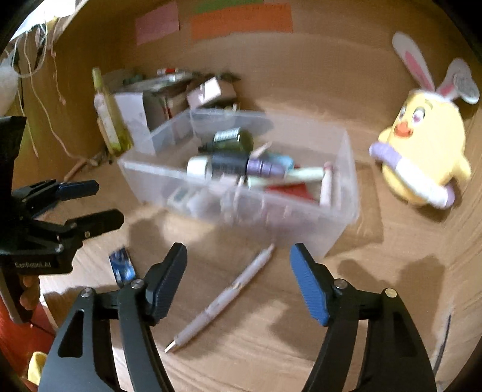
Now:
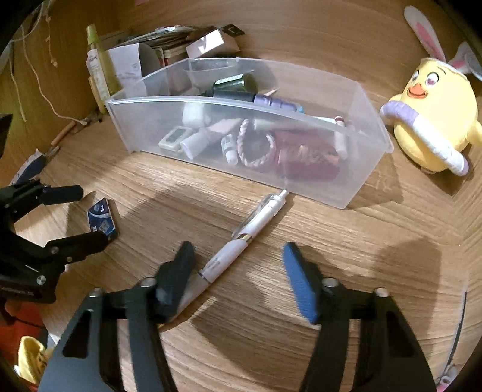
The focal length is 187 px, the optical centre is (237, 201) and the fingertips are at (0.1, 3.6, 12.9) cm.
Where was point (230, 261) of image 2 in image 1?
[227, 303]
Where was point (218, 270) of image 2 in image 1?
[218, 309]
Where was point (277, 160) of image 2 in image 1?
[266, 220]
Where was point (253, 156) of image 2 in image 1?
[246, 216]
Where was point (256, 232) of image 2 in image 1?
[247, 280]
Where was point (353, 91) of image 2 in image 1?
[340, 139]
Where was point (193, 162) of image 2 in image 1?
[197, 219]
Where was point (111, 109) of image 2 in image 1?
[124, 169]
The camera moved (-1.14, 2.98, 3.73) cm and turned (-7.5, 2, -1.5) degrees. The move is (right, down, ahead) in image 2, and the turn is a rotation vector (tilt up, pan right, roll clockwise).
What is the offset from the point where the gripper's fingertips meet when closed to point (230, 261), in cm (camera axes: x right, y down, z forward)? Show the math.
In image 1: (227, 303)
Lens distortion: too large to triangulate
Depth by eye ≈ 11.6 cm
Right of the camera ≈ -0.4 cm
Down from the camera ≈ 3.9 cm
From the fingertips = (right, down, depth) − fingertips = (-0.4, 3.9, 11.6) − (0.1, 3.6, 12.9) = (-0.5, 0.3, -1.3) cm
If I closed now, would that point be between the fingertips? yes
